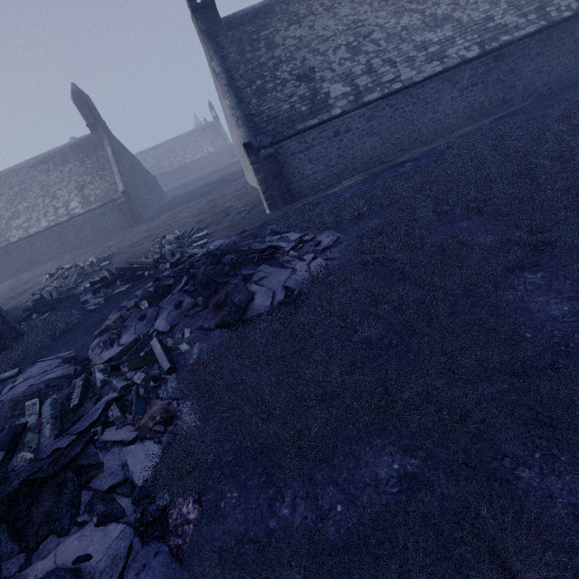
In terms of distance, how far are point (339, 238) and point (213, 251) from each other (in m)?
4.17

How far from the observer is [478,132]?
38.8ft

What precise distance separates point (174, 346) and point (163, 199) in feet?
121

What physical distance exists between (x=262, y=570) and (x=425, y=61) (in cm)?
1826

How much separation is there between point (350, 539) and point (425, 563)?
0.68 metres

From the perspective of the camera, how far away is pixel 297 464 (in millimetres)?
3412

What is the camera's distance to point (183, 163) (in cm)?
6788

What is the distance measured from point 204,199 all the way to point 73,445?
2550cm

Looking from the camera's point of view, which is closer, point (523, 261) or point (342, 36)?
point (523, 261)

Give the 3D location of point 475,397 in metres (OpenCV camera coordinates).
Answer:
(1.98, 1.15, 3.08)

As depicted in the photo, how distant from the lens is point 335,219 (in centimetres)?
953

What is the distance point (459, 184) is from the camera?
26.2 feet

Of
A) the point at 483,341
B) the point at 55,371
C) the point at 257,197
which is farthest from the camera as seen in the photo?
the point at 257,197

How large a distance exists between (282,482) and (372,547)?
1.19 metres

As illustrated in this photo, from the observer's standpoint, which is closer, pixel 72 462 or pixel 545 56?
pixel 72 462

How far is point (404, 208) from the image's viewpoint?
7.78m

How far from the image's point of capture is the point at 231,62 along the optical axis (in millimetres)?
14805

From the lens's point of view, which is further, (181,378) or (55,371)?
(55,371)

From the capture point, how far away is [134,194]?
94.8ft

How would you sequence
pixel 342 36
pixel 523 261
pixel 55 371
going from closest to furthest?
pixel 523 261, pixel 55 371, pixel 342 36

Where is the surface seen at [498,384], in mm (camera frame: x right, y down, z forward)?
(2368, 1069, 3273)

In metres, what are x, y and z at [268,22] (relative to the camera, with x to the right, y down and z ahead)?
(-1.13, -14.19, 15.37)

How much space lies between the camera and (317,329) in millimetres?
5191
